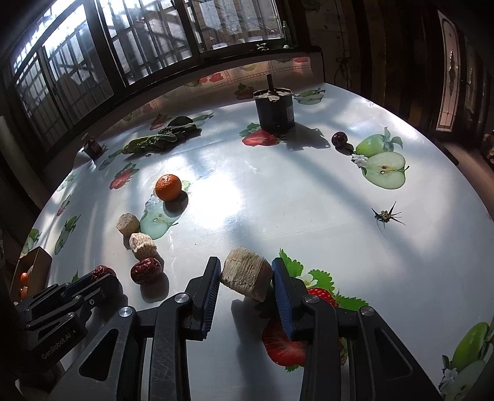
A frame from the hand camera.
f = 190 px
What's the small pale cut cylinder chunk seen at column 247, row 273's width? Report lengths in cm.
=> 3.1 centimetres or so.
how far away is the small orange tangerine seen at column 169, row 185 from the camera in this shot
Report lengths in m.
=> 0.202 metres, roughly.
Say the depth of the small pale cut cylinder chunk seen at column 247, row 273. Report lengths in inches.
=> Roughly 4.2 inches from the viewpoint.
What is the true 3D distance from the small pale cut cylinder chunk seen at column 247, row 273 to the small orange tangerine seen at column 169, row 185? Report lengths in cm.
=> About 14.4 centimetres apart.
